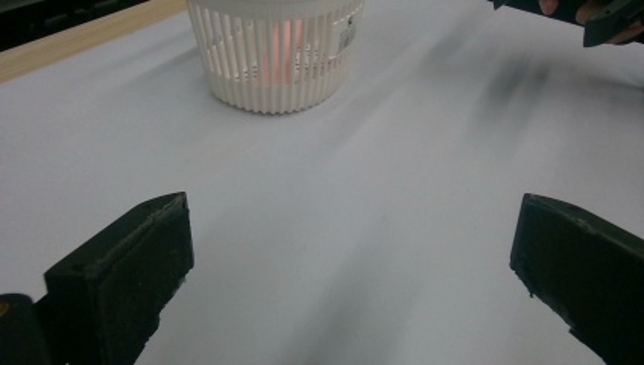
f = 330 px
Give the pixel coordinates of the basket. (275, 50)
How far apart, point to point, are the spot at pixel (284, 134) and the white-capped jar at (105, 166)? not in frame
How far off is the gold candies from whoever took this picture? no gold candies visible
